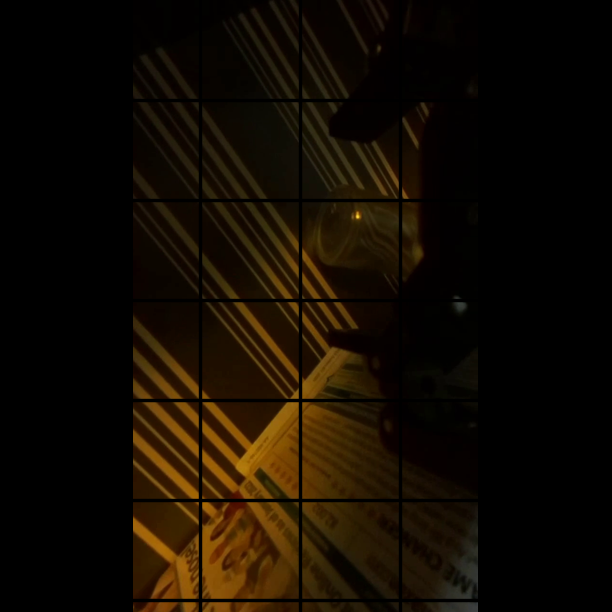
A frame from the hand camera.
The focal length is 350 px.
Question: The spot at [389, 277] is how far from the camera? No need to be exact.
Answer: Around 23 cm

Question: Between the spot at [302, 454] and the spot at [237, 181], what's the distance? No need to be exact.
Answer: Around 14 cm

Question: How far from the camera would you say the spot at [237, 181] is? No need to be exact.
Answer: Around 19 cm

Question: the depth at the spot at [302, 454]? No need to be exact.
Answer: Around 16 cm

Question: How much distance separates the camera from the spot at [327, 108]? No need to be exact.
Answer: Around 21 cm

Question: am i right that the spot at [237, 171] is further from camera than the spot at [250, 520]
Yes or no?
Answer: Yes

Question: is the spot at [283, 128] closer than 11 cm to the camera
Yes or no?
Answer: No

